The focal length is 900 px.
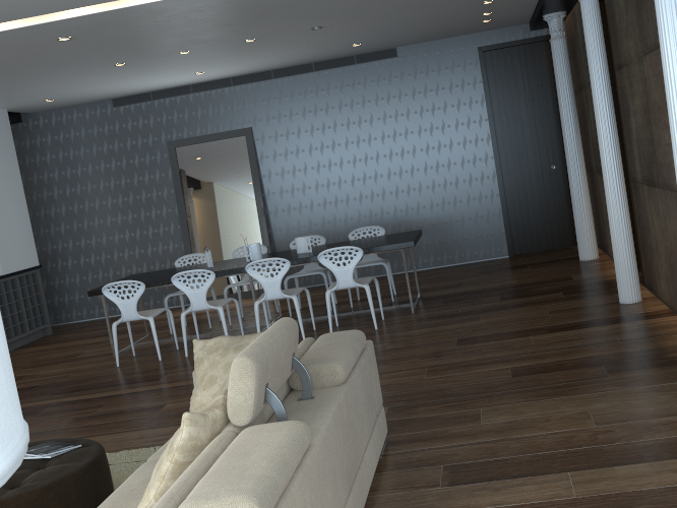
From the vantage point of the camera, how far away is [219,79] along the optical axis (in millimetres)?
12352

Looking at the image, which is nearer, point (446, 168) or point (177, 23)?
point (177, 23)

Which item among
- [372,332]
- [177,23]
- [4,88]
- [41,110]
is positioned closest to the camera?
[177,23]

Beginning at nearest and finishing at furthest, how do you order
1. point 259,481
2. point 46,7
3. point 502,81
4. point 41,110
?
point 259,481, point 46,7, point 502,81, point 41,110

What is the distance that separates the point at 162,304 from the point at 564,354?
7.72m

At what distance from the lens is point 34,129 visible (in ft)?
42.1

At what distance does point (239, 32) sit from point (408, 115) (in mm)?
3753

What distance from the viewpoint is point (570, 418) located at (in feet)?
16.0

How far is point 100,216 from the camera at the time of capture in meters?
12.8

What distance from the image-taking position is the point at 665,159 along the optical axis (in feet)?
21.1

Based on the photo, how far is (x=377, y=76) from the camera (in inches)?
473

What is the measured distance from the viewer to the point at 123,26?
25.0 ft

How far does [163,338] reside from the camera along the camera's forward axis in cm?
1018

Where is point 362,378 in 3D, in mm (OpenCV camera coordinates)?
(120, 617, 4468)

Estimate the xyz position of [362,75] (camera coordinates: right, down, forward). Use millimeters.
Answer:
(322, -2382, 12043)

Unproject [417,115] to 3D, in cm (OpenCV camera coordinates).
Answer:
(105, -185, 1199)

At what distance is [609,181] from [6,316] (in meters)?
7.45

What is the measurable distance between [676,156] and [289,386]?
2363 mm

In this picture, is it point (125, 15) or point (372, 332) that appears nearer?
point (125, 15)

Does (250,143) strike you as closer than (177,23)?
No

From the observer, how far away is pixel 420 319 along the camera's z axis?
8597 mm

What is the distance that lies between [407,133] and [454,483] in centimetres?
826

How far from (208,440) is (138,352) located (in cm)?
649
